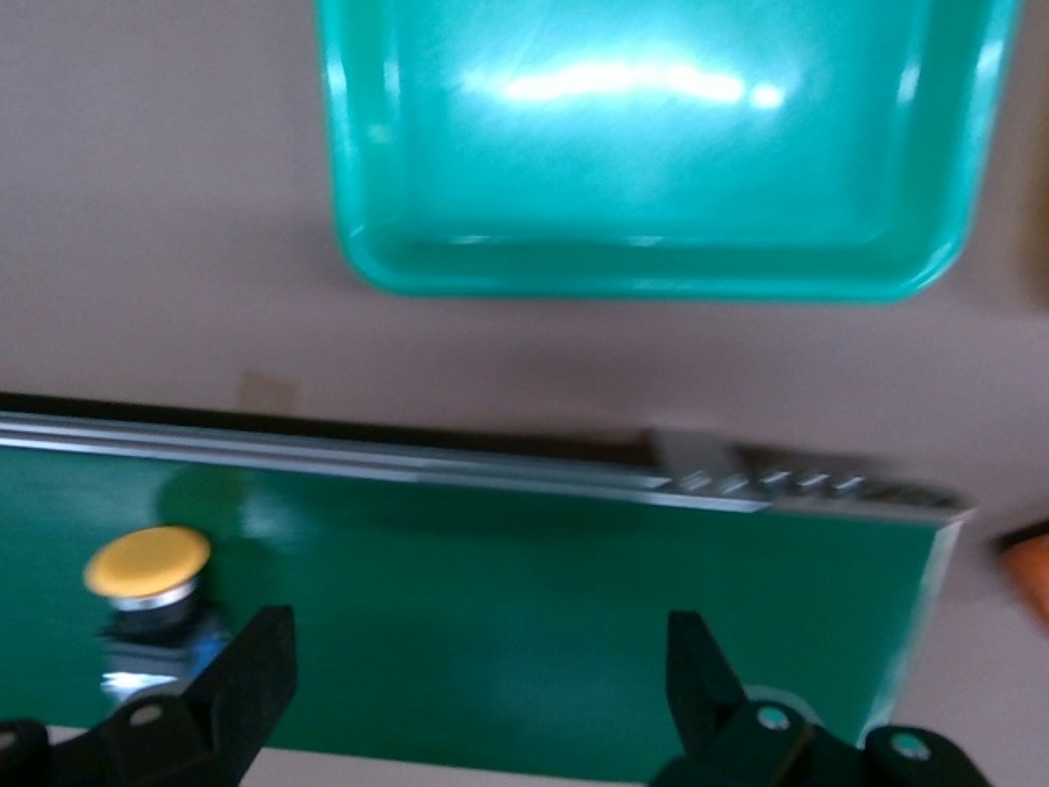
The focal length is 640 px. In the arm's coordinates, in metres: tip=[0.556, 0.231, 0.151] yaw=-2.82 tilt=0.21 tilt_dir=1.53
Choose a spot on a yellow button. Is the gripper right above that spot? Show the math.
Yellow button: at (151, 561)
Where the gripper would land: (515, 477)
Offset right in the picture ≈ -0.146 m
Offset up in the picture ≈ -0.031 m
Picture right, in the arm's axes = (cos(yaw), sin(yaw)) = (cos(-2.82), sin(-2.82)) = (-0.949, -0.316)
Picture up, in the arm's axes = (-sin(yaw), cos(yaw)) = (0.316, -0.949)
Move = offset right × picture right + offset up × picture up = -0.146 × (-0.949, -0.316) + (-0.031) × (0.316, -0.949) = (0.129, 0.076) m
New position = tip + move = (0.556, 0.231) + (0.129, 0.076) = (0.685, 0.307) m
Length of the move = √(0.129² + 0.076²) = 0.150 m
Lined up (within 0.02 m)? 0.150 ≥ 0.02, so no
